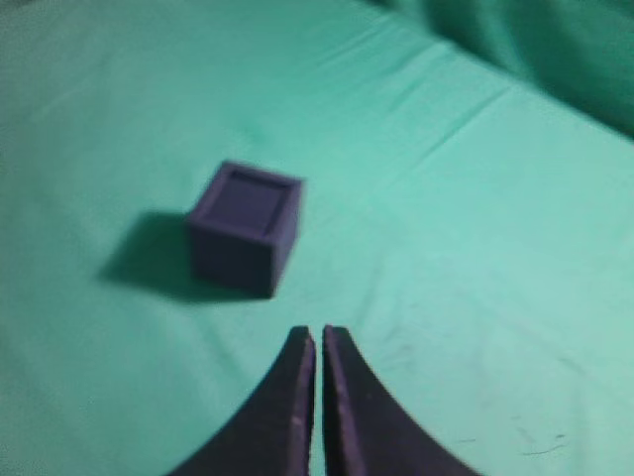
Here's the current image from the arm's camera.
Between the spot at 98,342 and the spot at 581,102, the lens is nearest to the spot at 98,342.
From the viewpoint of this photo, the lighter purple square near 256,201 is 16.5 in away.
From the lens, the spot at 485,381 is about 16.2 in away.
